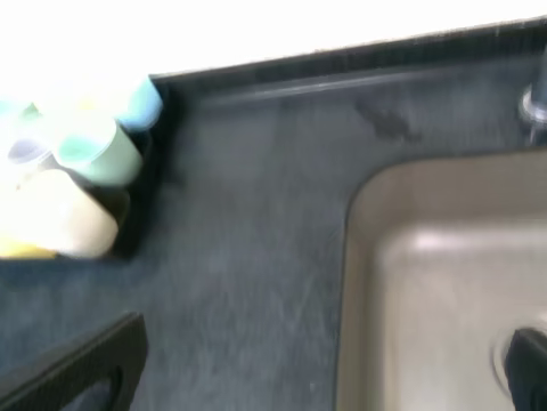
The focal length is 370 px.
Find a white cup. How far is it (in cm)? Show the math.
Location: (60, 223)
Edge pixels: (55, 250), (75, 184)
Apparent size = √((75 - 55)² + (250 - 184)²) = 69 px
True size ≈ 7.1 cm
Distance from the camera = focal length · true size / apparent size = 370 · 7.1 / 69 = 38.1 cm
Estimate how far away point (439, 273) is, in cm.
41.1
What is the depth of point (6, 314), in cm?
43.0
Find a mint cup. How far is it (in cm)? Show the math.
Location: (96, 152)
Edge pixels: (84, 178), (113, 120)
Apparent size = √((113 - 84)² + (178 - 120)²) = 65 px
True size ≈ 7.1 cm
Distance from the camera = focal length · true size / apparent size = 370 · 7.1 / 65 = 40.4 cm
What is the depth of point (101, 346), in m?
0.081
